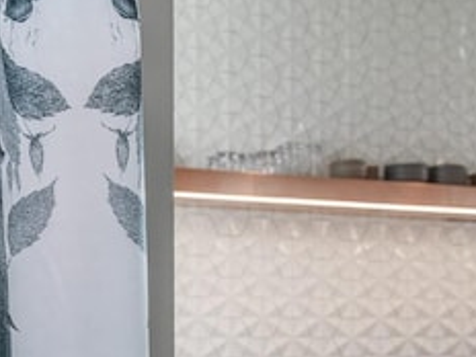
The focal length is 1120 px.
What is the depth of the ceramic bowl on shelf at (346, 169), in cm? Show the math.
Opposite edges: (328, 168), (370, 169)
Real size ≈ 14.1 cm
Apparent size = sqrt((370 - 328)^2 + (169 - 168)^2) = 42 px
Distance = focal length * real size / apparent size = 1120 * 14.1 / 42 = 376.0 cm
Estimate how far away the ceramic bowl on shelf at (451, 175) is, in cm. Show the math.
Opposite edges: (428, 173), (469, 175)
Real size ≈ 14.3 cm
Apparent size = sqrt((469 - 428)^2 + (175 - 173)^2) = 41 px
Distance = focal length * real size / apparent size = 1120 * 14.3 / 41 = 390.6 cm
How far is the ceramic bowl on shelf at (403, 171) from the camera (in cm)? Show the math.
Opposite edges: (382, 171), (428, 171)
Real size ≈ 15.7 cm
Apparent size = 428 - 382 = 46 px
Distance = focal length * real size / apparent size = 1120 * 15.7 / 46 = 382.3 cm
